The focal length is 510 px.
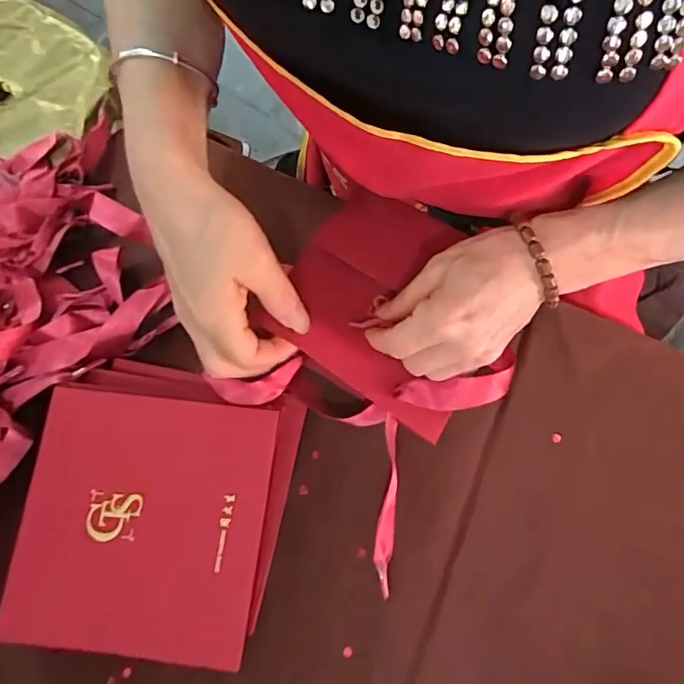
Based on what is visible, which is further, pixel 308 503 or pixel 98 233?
pixel 98 233

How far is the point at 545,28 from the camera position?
0.429ft

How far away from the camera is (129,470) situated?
338 millimetres

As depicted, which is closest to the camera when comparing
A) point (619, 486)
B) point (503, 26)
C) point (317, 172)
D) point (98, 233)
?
point (503, 26)

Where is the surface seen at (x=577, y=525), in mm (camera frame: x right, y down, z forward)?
(148, 111, 312)

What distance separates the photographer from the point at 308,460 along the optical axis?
1.143 feet

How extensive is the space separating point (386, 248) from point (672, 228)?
0.566 feet

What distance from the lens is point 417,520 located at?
330 mm

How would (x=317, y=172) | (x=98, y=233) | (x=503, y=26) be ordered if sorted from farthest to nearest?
(x=317, y=172)
(x=98, y=233)
(x=503, y=26)

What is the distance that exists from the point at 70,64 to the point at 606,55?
1.479 feet

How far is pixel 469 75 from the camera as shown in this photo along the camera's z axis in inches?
6.30

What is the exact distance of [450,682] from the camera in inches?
12.42

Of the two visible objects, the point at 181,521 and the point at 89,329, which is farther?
the point at 89,329

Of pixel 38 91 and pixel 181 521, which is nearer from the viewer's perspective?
pixel 181 521

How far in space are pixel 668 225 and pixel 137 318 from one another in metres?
0.331

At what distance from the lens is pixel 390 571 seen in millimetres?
329

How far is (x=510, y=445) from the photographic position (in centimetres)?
32.7

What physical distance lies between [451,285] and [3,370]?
0.294 m

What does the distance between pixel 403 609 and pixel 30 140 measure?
438mm

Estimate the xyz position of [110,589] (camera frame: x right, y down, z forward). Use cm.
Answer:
(-12.7, 13.7, 32.8)

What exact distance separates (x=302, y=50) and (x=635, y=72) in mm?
121

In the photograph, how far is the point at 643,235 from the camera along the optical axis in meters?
0.247

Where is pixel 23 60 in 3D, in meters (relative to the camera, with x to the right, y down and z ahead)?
(-0.260, -0.237, 0.431)
